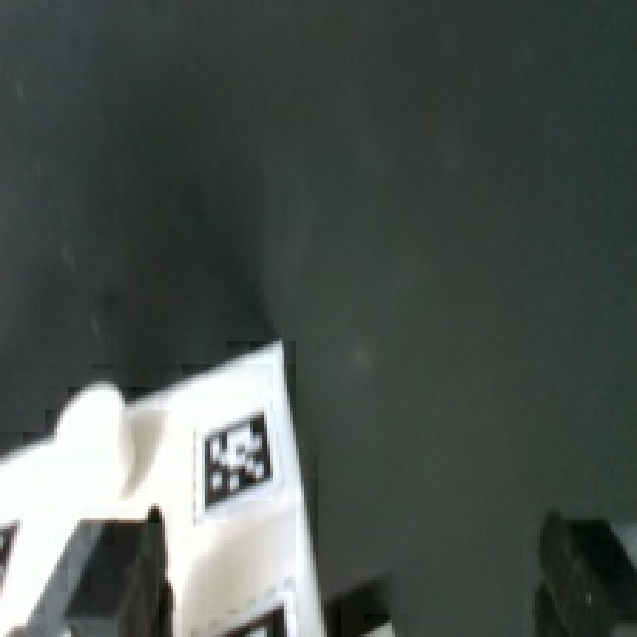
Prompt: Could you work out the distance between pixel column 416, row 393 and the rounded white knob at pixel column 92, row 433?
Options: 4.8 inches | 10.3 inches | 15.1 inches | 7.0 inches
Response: 4.8 inches

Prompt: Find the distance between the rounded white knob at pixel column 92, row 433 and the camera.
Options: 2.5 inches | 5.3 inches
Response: 5.3 inches

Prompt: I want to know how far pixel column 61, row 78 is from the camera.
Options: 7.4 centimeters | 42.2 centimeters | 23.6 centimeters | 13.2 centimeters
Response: 13.2 centimeters

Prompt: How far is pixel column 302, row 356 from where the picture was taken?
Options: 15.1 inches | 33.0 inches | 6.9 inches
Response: 6.9 inches

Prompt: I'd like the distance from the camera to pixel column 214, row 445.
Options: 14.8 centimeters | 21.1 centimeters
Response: 14.8 centimeters

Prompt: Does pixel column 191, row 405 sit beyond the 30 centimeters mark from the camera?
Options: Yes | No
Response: No

